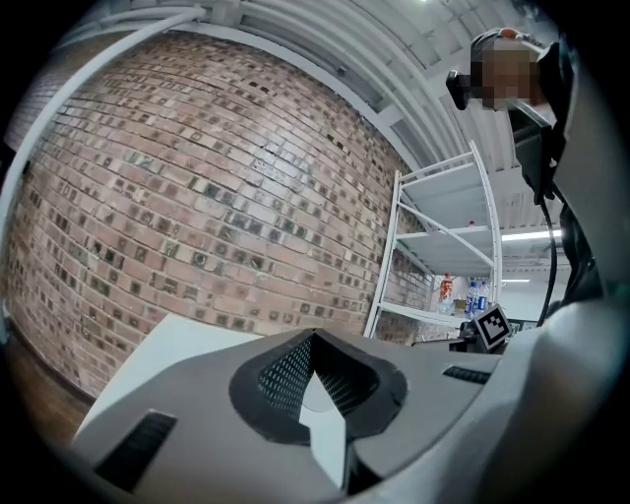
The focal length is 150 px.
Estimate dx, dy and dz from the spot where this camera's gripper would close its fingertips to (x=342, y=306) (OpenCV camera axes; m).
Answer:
(0.130, 0.245, 0.629)

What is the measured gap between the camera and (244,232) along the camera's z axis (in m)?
0.524

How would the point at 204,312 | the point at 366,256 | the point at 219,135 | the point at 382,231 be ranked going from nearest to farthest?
the point at 204,312 → the point at 219,135 → the point at 366,256 → the point at 382,231

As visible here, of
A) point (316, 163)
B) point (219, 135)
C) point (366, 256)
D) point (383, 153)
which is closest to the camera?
point (219, 135)

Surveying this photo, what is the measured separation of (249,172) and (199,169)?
0.198m

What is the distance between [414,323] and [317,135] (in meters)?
1.799

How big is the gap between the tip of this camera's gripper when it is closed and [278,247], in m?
0.507

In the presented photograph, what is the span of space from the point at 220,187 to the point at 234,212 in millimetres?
113

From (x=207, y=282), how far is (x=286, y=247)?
1.081ft

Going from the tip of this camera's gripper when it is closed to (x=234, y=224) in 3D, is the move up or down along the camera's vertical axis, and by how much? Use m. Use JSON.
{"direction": "up", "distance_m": 0.145}

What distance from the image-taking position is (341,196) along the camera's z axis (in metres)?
0.769

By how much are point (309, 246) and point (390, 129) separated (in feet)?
4.896

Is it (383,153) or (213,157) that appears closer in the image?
(213,157)

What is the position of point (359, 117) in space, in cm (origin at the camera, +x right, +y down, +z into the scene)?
(35.2, -105.4, 92.8)

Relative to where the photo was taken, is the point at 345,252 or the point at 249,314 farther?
the point at 345,252

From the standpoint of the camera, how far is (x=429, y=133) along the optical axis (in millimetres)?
974

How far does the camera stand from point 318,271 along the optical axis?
67.6 cm

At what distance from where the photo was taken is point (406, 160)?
1230mm

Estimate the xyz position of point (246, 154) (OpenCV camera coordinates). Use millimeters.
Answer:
(-290, -403, 530)

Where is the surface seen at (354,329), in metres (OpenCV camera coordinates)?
(0.227, 0.463, 0.785)

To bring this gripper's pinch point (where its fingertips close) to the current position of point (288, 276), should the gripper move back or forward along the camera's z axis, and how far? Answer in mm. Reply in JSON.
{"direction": "forward", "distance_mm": 494}

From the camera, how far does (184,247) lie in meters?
0.414

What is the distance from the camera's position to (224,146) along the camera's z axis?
48.3 centimetres

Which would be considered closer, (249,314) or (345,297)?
(249,314)

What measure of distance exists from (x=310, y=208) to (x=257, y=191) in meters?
0.245

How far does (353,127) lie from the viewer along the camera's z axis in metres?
0.877

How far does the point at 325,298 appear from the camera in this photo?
2.259 ft
